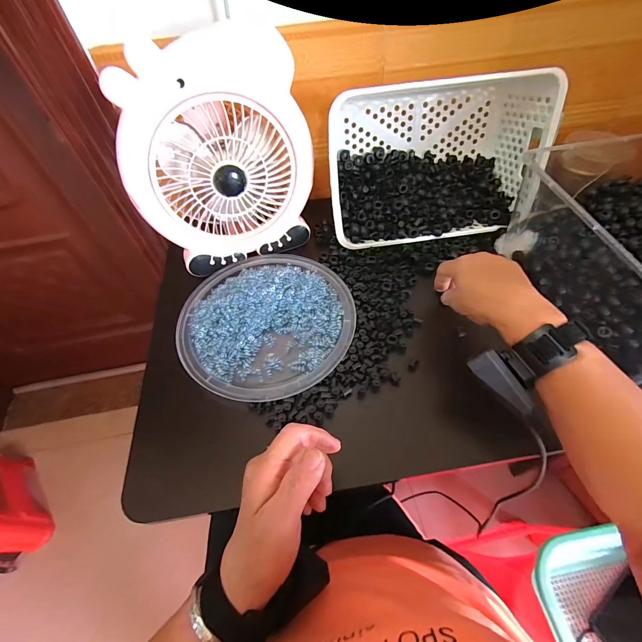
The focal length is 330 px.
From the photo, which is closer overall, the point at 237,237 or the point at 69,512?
the point at 237,237

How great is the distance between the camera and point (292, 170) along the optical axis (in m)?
0.466

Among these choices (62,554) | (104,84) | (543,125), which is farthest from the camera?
(62,554)

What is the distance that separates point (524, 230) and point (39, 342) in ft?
5.202

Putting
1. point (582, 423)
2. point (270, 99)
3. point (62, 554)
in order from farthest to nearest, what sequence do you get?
point (62, 554), point (270, 99), point (582, 423)

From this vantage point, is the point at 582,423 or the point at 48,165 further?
the point at 48,165

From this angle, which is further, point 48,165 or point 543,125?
point 48,165

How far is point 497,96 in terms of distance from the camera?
515 millimetres

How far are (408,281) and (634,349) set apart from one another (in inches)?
10.84

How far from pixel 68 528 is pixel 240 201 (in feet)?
4.593

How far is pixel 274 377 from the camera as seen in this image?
1.337ft

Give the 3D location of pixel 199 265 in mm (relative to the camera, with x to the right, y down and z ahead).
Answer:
(-184, -84, 497)

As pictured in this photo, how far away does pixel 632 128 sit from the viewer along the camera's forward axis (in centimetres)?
64.0

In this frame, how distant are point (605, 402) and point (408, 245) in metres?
0.328

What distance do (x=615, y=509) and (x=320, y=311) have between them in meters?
0.345

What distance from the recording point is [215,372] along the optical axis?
0.410 metres

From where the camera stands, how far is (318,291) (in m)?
0.469

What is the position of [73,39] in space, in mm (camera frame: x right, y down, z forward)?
(-302, -344, 400)

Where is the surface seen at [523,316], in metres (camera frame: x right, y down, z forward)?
(0.195, -0.004, 0.316)

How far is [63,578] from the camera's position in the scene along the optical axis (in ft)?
3.661

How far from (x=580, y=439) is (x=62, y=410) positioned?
162.7 centimetres

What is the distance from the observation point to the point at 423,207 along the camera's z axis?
1.751 ft

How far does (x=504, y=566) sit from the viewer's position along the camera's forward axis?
1.753ft
